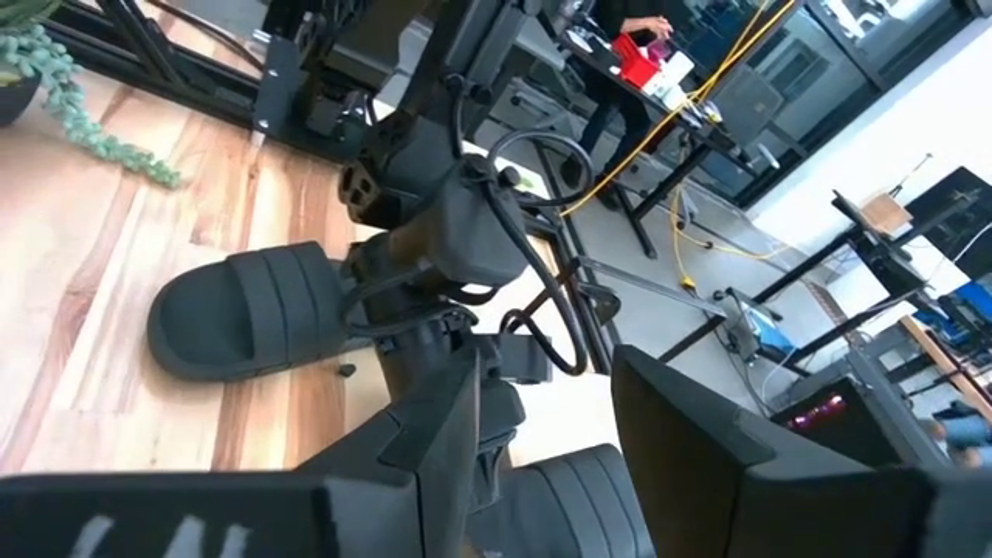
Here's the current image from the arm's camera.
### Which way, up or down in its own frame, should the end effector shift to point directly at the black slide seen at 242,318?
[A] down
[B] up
A

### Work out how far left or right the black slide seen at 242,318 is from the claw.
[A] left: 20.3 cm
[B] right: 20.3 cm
A

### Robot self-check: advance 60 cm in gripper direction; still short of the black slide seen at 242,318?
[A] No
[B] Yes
A

